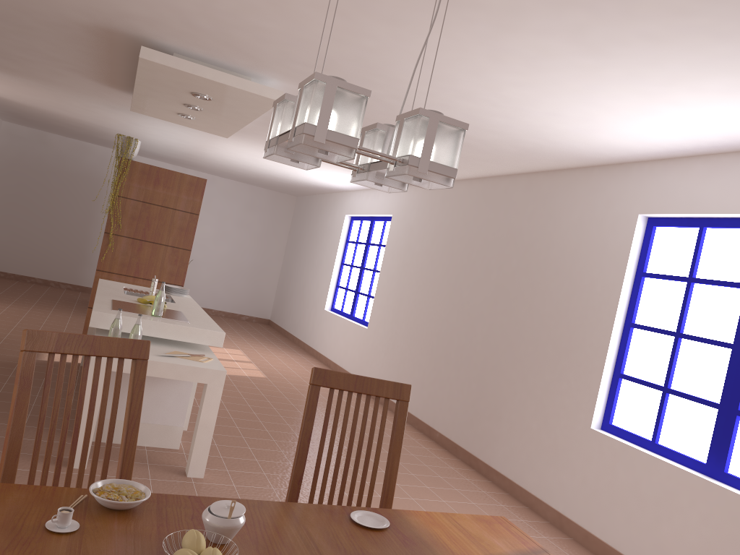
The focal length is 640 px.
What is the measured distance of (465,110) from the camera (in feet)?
13.0

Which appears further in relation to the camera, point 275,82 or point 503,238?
point 503,238

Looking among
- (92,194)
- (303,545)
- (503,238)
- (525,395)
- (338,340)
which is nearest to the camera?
(303,545)

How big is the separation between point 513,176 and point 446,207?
3.72 feet

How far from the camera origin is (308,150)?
1.18 meters

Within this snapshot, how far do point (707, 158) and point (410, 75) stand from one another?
72.0 inches

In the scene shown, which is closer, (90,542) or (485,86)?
(90,542)

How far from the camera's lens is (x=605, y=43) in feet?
8.48

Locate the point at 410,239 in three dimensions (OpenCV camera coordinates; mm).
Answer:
(462, -429, 7250)

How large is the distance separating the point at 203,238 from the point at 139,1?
857 centimetres

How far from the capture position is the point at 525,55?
2.89m

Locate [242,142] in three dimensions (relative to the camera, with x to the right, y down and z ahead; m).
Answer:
(-1.41, -1.50, 7.10)

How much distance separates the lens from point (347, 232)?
31.1 ft

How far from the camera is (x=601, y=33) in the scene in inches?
98.5

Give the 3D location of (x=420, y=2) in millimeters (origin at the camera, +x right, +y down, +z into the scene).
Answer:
(205, -1107, 2581)

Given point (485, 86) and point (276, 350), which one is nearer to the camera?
point (485, 86)

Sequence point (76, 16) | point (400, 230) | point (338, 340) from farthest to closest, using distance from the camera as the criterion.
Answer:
point (338, 340) → point (400, 230) → point (76, 16)

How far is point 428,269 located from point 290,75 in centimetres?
312

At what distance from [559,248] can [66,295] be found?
8.21 metres

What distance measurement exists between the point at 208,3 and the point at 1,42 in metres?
2.72

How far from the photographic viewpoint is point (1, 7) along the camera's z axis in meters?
3.96

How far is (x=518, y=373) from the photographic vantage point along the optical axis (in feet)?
16.4

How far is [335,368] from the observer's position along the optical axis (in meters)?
8.55
